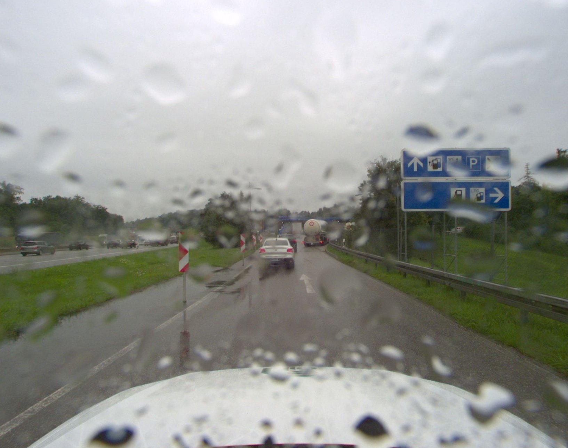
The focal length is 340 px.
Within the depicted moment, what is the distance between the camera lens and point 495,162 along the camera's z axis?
13.9m

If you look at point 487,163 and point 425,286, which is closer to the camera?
point 425,286

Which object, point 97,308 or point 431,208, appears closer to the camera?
point 97,308

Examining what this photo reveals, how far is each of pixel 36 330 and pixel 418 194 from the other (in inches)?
519

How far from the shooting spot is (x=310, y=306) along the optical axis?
7.45m

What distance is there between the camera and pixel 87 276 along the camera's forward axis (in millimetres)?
14112

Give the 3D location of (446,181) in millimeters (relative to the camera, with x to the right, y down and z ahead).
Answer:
(6691, -1688, 13974)

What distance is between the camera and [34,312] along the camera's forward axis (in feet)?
22.9

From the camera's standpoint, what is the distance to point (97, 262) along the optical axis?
63.5 feet

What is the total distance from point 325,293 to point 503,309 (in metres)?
4.24

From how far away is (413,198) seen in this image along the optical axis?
14.0m

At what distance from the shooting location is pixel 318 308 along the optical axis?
733cm

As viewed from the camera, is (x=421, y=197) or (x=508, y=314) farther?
(x=421, y=197)

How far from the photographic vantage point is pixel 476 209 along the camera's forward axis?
13929 mm

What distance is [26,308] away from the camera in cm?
720

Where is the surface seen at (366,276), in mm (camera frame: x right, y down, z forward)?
(3212, 2028, 13022)

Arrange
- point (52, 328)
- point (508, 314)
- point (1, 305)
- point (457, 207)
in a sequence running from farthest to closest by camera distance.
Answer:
point (457, 207) → point (1, 305) → point (52, 328) → point (508, 314)

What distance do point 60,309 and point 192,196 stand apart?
12.3 ft

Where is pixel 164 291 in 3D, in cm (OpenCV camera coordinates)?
(-294, 165, 824)

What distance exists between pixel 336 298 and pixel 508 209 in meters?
9.96

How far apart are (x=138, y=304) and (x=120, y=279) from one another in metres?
6.39

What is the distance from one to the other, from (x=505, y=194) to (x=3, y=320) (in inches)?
649

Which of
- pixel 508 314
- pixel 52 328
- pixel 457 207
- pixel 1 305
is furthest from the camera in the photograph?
pixel 457 207
